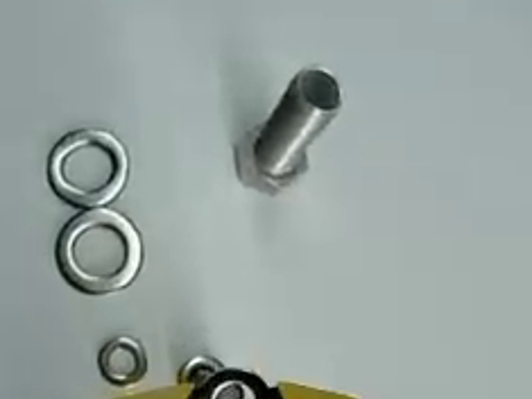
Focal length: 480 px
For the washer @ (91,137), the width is 3.5 centimetres.
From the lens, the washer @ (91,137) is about 20.5 centimetres away.
